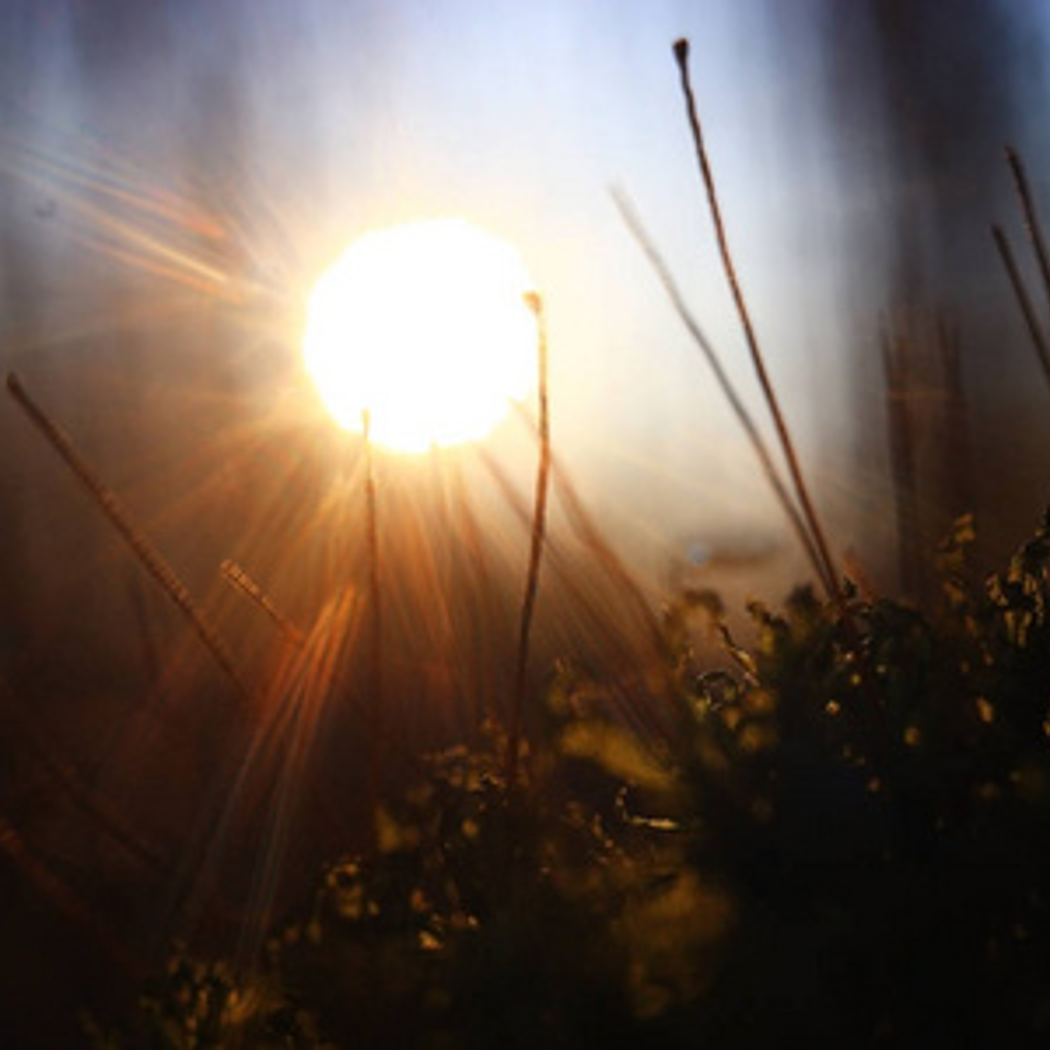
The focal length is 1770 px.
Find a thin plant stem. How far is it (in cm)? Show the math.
Position in the image: (743, 313)
Endpoints: (673, 47), (834, 600)
Size in pixels = √((834 - 673)² + (600 - 47)²) = 576 px
Real size ≈ 5.0 cm
Depth = focal length · real size / size in pixels = 1770 · 5.0 / 576 = 15.4 cm
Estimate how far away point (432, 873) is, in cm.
18.3
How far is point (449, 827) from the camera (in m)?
0.185
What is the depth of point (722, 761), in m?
0.155
